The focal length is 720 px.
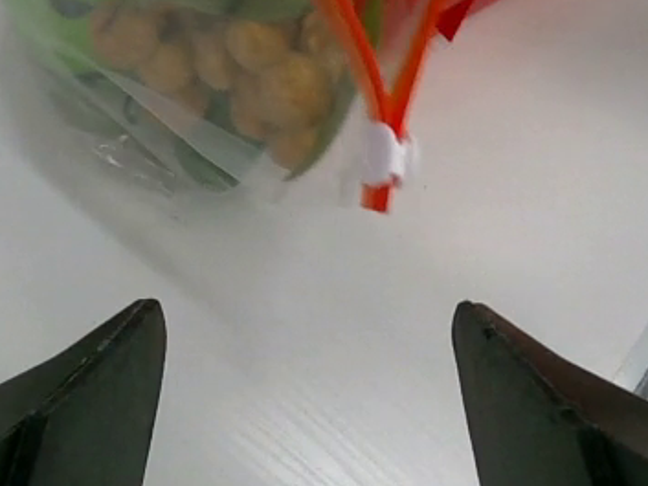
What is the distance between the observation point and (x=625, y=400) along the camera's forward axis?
0.097 metres

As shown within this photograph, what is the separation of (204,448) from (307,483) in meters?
0.047

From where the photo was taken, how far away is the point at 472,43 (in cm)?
41.6

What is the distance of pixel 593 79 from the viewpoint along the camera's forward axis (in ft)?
1.381

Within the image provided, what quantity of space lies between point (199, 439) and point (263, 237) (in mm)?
99

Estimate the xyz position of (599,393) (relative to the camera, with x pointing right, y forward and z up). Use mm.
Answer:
(38, 98, -21)

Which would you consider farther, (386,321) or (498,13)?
(498,13)

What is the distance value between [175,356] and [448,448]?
0.426 feet

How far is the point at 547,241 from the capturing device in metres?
0.374

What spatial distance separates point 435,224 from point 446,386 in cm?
8.2

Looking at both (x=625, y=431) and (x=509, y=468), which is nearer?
(x=625, y=431)

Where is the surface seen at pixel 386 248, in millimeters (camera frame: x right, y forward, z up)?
(31, 357, -3)

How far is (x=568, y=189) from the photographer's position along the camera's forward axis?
0.388m

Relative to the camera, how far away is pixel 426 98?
1.299 ft

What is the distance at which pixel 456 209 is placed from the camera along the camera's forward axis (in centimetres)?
37.2

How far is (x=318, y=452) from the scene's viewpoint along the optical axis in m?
0.314

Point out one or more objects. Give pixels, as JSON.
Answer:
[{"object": "bag", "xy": [195, 6]}]

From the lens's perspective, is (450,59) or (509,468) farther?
(450,59)
